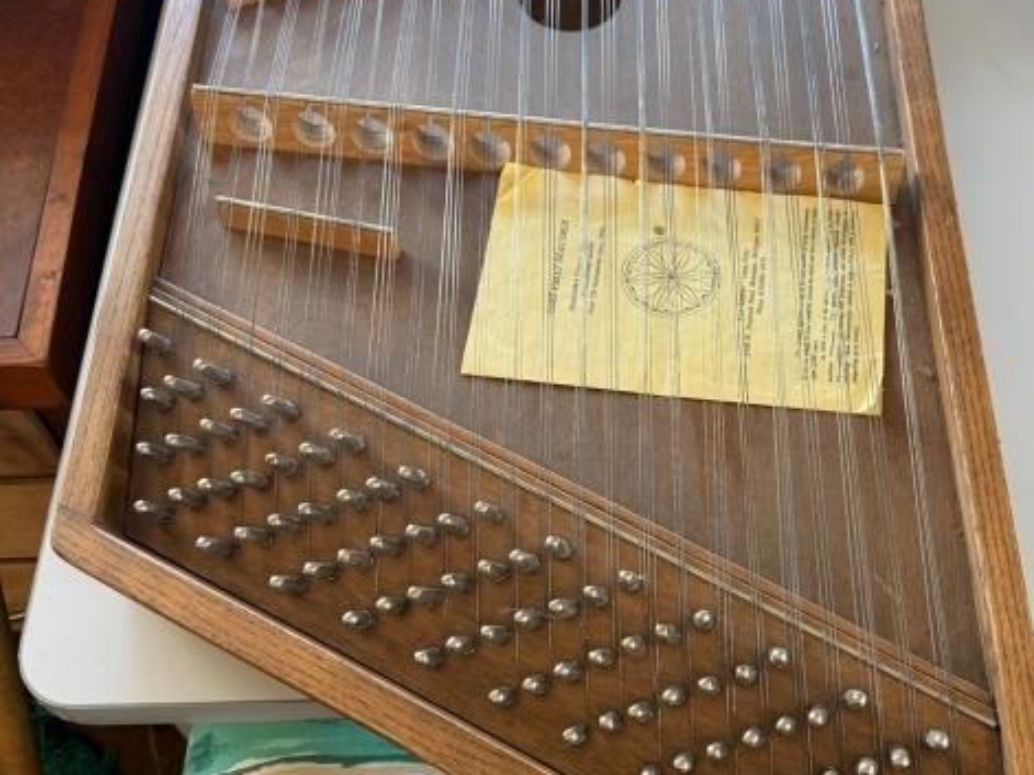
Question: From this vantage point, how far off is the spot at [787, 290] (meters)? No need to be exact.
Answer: 1.42 m.

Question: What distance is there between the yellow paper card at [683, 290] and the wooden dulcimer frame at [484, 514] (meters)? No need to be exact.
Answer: 0.20 m.

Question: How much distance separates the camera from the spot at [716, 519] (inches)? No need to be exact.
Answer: 53 in.

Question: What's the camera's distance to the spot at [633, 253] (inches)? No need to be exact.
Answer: 56 in.

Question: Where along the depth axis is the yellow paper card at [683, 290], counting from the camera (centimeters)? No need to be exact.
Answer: 142 cm.

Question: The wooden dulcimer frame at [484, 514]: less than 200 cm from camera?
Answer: Yep.

